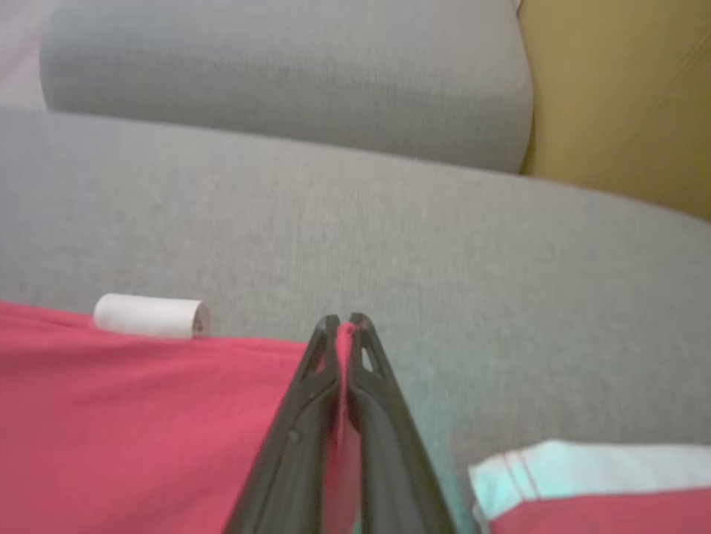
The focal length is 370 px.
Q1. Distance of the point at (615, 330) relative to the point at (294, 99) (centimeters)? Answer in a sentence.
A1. The segment joining the point at (294, 99) and the point at (615, 330) has a length of 33.4 cm.

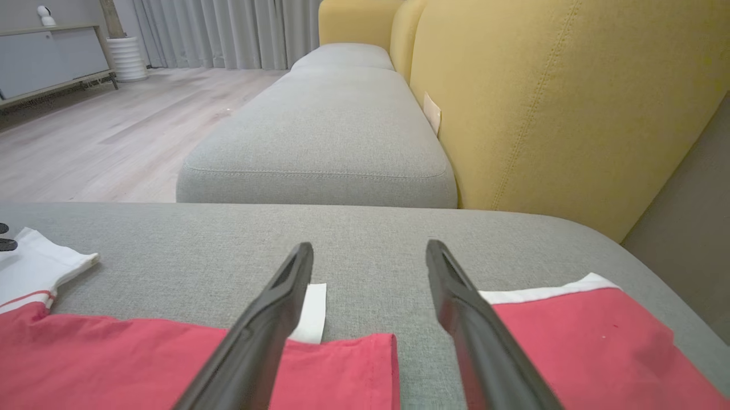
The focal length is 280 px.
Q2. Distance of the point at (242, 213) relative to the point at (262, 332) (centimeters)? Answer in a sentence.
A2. The segment joining the point at (262, 332) and the point at (242, 213) has a length of 30.3 cm.

